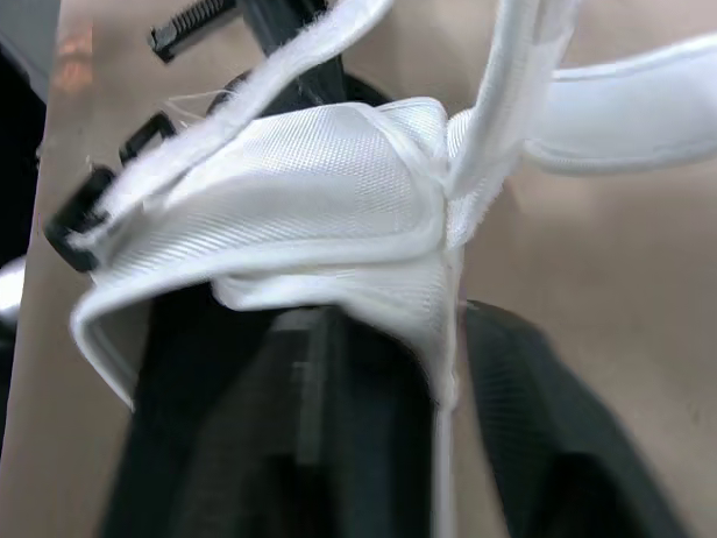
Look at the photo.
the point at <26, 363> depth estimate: 6.7 inches
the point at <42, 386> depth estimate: 6.4 inches
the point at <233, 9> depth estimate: 7.6 inches
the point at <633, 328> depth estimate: 5.4 inches
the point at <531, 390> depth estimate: 2.7 inches
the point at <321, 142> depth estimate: 4.5 inches
